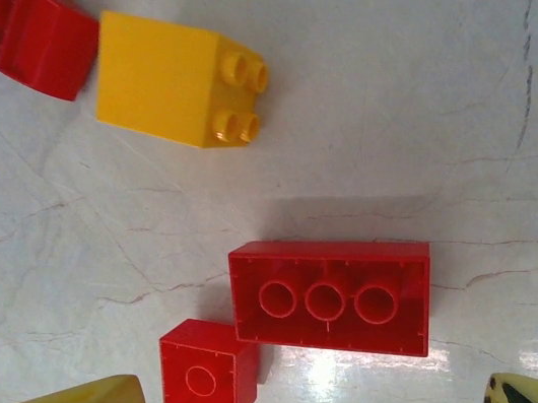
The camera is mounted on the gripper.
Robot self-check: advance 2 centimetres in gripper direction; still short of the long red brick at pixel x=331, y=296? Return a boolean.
True
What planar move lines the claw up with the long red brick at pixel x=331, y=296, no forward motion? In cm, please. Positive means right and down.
0.6, 0.0
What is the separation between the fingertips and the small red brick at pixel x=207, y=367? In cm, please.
6.5
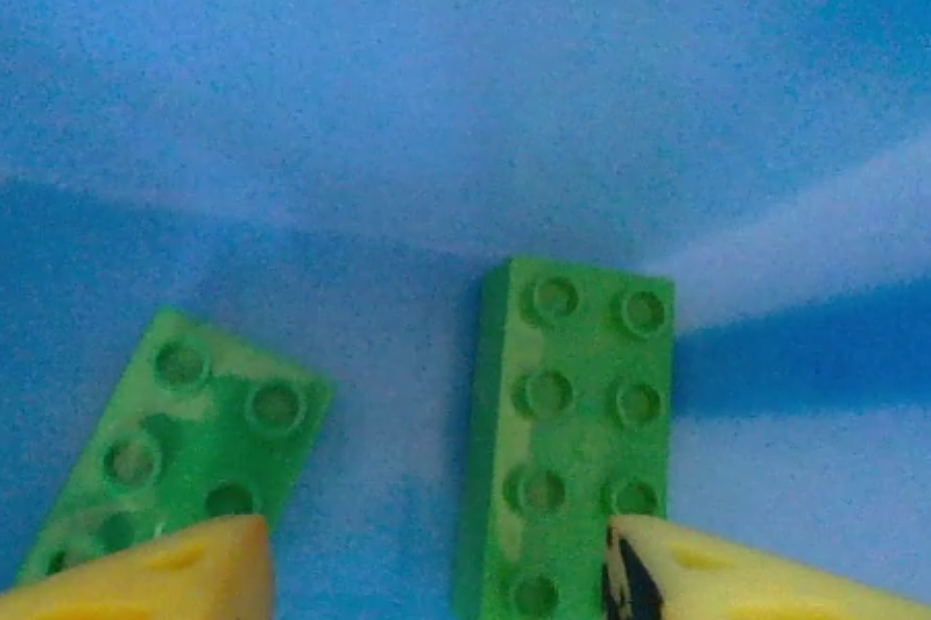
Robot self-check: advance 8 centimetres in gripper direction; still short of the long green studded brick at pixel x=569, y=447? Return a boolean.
False
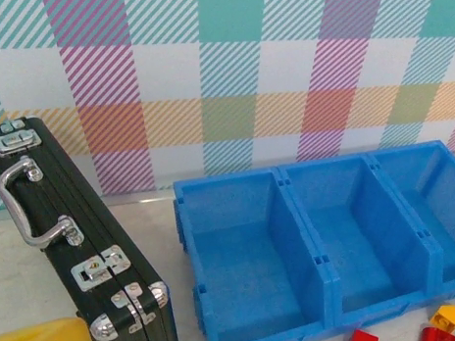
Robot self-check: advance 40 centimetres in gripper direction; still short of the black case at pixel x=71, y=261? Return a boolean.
False
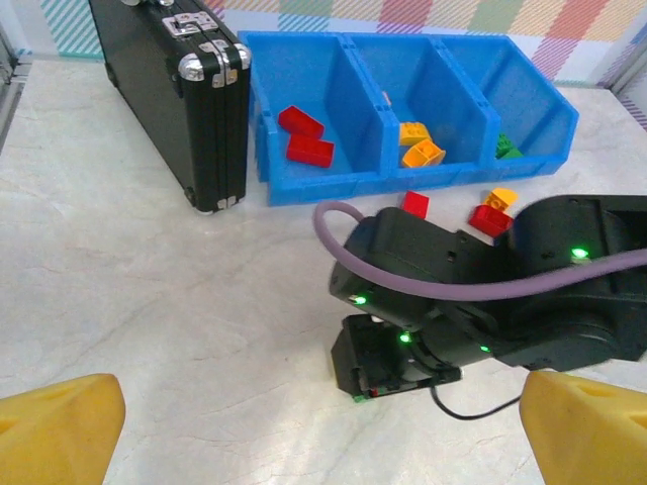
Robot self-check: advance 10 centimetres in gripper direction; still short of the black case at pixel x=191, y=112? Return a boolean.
True
